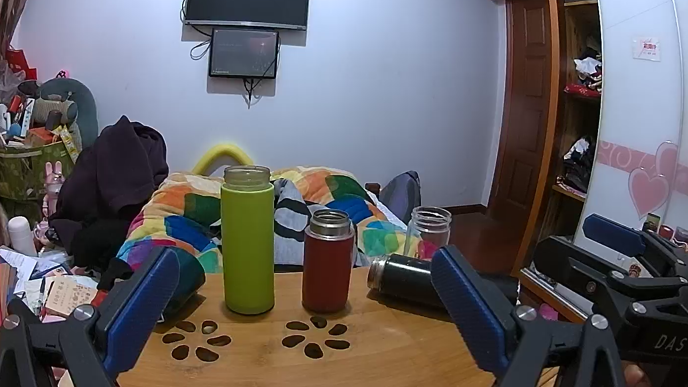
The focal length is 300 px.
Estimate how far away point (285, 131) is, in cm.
191.3
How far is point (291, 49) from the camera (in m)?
1.801
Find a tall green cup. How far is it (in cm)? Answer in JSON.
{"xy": [248, 240], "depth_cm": 33.0}
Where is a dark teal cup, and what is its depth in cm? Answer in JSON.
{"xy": [190, 277], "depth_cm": 33.6}
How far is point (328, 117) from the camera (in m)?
1.951
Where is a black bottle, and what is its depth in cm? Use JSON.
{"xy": [404, 280], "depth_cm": 36.2}
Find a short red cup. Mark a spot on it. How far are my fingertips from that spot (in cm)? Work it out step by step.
Where the fingertips would meet: at (305, 240), depth ≈ 13.1 cm
Short red cup: at (328, 268), depth ≈ 34.9 cm
Forward = object depth - fingertip depth = 34.9 - 13.1 = 21.8 cm
Right of the fingertips ≈ 2.7 cm
Down from the fingertips ≈ 9.4 cm
Distance = sqrt(forward^2 + right^2 + down^2) = sqrt(21.8^2 + 2.7^2 + 9.4^2) = 23.9 cm
